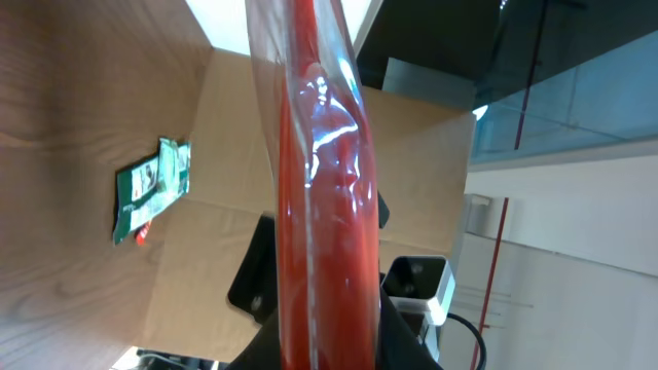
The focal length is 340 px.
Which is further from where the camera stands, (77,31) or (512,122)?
(512,122)

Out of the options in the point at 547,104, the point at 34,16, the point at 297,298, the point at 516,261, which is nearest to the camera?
the point at 297,298

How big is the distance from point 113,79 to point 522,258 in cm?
329.0

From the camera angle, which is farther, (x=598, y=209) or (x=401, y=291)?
(x=598, y=209)

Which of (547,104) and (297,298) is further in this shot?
(547,104)

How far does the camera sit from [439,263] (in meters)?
0.23

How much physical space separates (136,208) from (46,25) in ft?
1.08

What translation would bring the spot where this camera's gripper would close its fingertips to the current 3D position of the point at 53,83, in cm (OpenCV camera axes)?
(-32.5, -15.3, 29.4)

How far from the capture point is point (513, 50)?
2.747 ft

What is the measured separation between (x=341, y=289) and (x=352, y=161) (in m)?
0.03

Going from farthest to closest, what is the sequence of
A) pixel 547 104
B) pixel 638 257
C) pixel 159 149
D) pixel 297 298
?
1. pixel 547 104
2. pixel 638 257
3. pixel 159 149
4. pixel 297 298

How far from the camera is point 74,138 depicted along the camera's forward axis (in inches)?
17.21

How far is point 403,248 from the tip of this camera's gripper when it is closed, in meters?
0.83

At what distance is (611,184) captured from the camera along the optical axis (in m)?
1.27

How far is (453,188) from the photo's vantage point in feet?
2.97

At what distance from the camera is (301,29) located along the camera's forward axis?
0.247 feet

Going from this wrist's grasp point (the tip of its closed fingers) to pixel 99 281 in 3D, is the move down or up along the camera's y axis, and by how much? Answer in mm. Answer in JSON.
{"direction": "down", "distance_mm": 129}

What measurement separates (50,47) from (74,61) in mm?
37

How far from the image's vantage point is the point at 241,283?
0.675 feet

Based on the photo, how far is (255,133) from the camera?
2.810ft

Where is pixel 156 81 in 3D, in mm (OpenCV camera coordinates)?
(-324, -193, 619)

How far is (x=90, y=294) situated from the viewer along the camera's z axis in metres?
0.55

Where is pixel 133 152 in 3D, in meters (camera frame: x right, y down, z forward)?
(-0.349, -0.058, 0.586)

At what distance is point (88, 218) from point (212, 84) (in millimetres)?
467

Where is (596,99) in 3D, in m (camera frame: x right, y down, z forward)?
(1.411, -0.458, 1.757)

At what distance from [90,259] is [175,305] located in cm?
34.4

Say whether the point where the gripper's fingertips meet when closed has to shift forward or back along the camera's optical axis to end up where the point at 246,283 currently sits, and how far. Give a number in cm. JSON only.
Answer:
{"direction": "forward", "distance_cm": 11.0}
